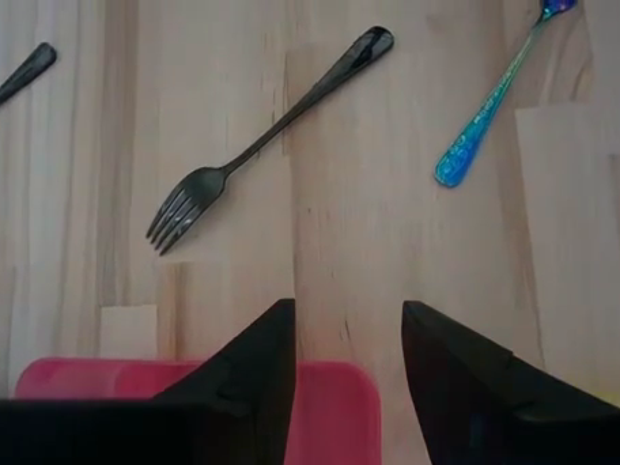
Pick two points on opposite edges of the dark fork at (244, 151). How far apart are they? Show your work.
Real size ≈ 20.6 cm
Opposite edges: (149, 238), (382, 27)
Apparent size = √((382 - 149)² + (238 - 27)²) = 314 px
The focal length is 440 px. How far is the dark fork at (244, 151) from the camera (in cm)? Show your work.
Depth = focal length · real size / apparent size = 440 · 20.6 / 314 = 28.9 cm
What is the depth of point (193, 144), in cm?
30.0
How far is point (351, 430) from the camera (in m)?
0.254
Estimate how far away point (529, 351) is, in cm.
24.4
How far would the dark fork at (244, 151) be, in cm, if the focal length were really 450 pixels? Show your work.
Depth = focal length · real size / apparent size = 450 · 20.6 / 314 = 29.5 cm
